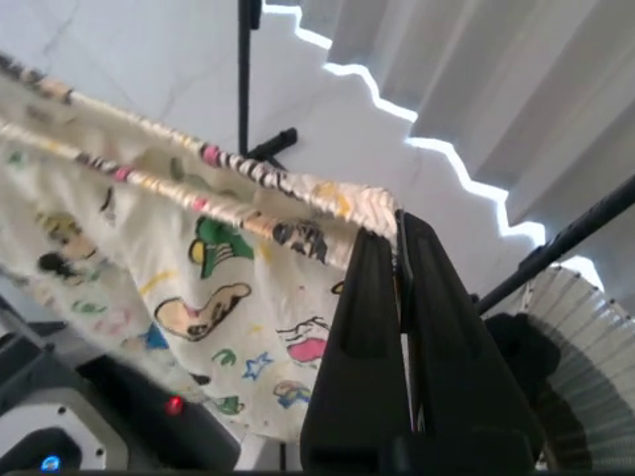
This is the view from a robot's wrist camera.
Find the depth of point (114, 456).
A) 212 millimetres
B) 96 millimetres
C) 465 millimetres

C

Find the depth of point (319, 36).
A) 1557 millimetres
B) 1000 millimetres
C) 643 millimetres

A

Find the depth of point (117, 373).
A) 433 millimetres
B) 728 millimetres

B

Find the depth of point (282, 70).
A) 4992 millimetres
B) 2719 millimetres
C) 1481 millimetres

C

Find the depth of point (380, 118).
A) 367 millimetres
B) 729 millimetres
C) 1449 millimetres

C

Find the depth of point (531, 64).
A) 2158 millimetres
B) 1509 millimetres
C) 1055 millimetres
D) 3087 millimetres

C

